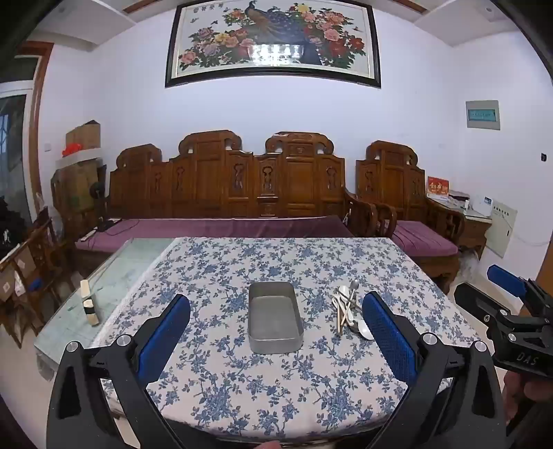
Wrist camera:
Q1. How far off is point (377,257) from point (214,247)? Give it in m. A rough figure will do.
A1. The segment joining point (214,247) and point (377,257) has a length of 0.7 m.

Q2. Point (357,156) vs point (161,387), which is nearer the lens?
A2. From the camera's viewpoint, the closer of point (357,156) and point (161,387) is point (161,387).

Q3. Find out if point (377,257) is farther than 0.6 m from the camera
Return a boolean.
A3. true

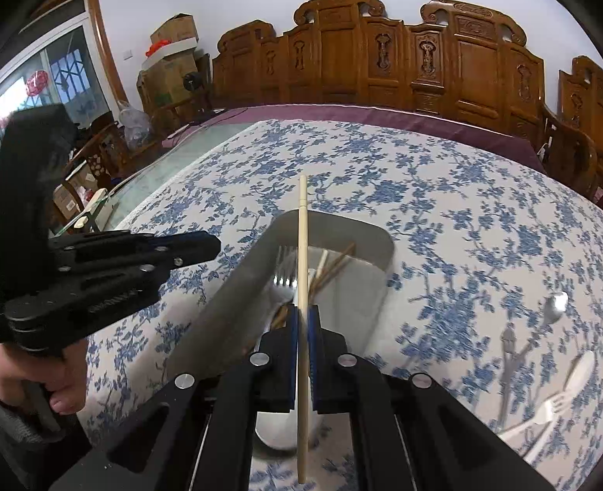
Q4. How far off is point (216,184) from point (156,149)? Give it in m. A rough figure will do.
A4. The segment joining point (156,149) and point (216,184) has a length of 1.5 m.

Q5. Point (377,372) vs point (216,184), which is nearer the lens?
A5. From the camera's viewpoint, the closer of point (377,372) and point (216,184) is point (377,372).

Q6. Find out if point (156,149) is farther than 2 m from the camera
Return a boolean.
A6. false

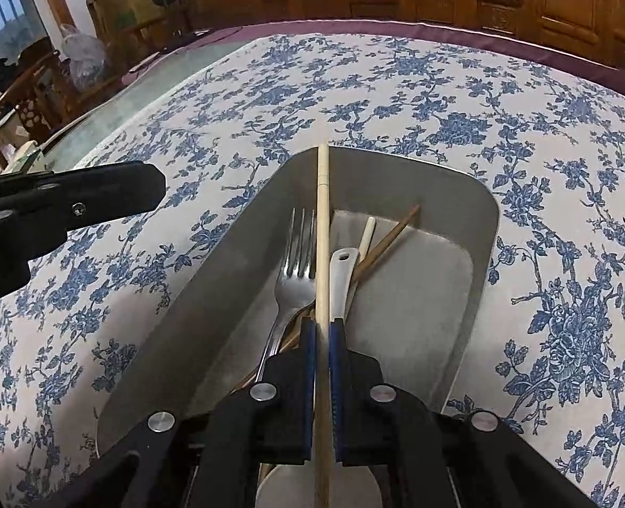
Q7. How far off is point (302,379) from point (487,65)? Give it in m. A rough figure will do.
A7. The segment joining point (487,65) and point (302,379) has a length of 0.5 m.

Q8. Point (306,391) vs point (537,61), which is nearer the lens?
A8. From the camera's viewpoint, the closer of point (306,391) and point (537,61) is point (306,391).

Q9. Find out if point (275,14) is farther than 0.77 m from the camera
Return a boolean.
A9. true

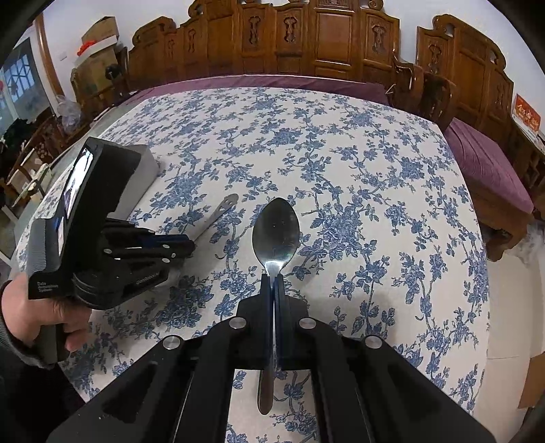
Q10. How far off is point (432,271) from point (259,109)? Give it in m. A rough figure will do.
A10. The segment joining point (259,109) and point (432,271) has a length of 0.5 m.

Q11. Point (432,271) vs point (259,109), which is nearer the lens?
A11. From the camera's viewpoint, the closer of point (432,271) and point (259,109) is point (432,271).

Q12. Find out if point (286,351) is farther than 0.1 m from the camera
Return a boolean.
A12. false

